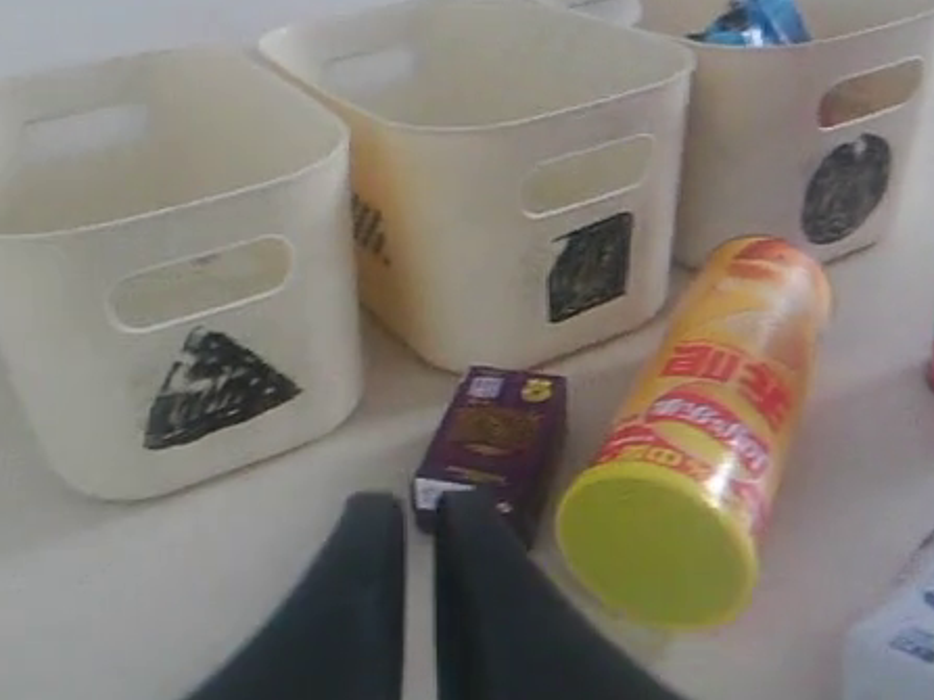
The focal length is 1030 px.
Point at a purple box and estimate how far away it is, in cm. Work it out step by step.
Pixel: (492, 446)
Endpoints: (435, 435), (554, 474)
Span in pixels = sqrt((554 - 435)**2 + (474 - 435)**2) = 125 px
Physical span ~ 5.3 cm
Distance from the camera = focal length * physical span / span in pixels = 1030 * 5.3 / 125 = 43.7 cm
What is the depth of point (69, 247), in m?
0.395
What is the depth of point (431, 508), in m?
0.109
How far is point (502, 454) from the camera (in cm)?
42.6
